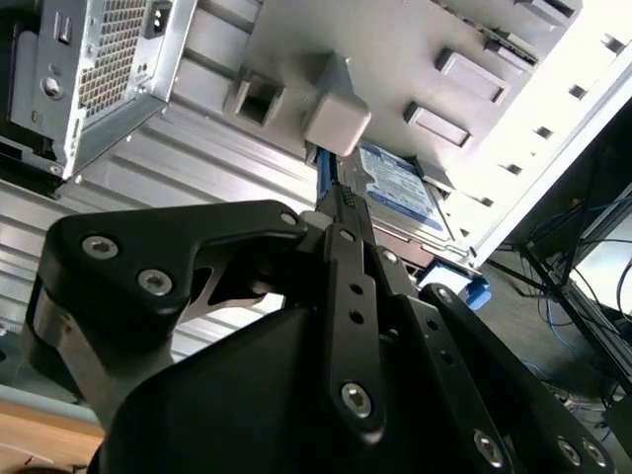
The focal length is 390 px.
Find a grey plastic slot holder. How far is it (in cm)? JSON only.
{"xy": [455, 66], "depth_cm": 30.4}
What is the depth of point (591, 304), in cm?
111.6
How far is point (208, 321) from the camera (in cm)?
47.7
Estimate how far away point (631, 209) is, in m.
1.146
